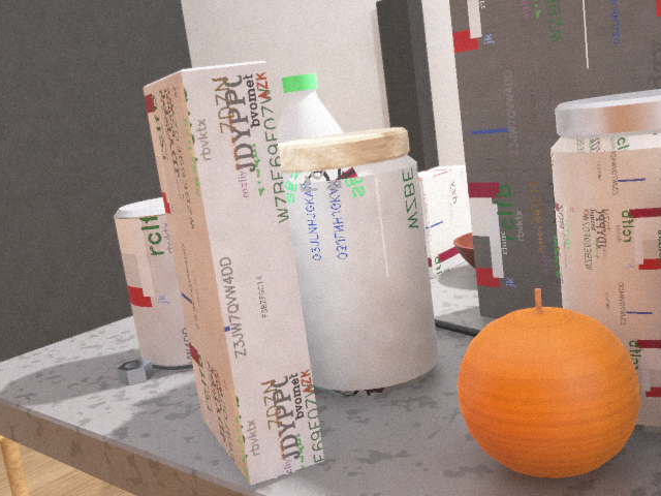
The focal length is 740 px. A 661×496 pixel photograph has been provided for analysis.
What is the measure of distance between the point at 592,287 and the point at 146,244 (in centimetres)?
28.0

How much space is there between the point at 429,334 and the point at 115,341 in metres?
0.282

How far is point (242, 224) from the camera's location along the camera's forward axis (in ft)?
1.015

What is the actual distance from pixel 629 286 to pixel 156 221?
289 mm

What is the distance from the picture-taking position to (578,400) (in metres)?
0.269

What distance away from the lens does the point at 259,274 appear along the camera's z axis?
0.315 m

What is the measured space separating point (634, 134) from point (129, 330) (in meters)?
0.440

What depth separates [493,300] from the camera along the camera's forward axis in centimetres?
50.9

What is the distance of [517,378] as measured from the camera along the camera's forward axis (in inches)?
10.88

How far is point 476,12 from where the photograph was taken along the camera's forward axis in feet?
1.530

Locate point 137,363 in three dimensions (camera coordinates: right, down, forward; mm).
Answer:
(-129, 77, 492)

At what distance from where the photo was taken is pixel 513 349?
28.3cm

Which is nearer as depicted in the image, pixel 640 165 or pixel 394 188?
pixel 640 165

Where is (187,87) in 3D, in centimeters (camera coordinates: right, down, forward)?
(-5.7, -6.4, 29.3)

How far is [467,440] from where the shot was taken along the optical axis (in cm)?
34.2

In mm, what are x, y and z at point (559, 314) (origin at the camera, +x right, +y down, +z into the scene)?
(92, 27, 295)

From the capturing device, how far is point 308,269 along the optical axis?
1.307ft

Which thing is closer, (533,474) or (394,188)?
(533,474)

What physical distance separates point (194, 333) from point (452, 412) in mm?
137

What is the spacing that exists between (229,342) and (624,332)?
0.555ft
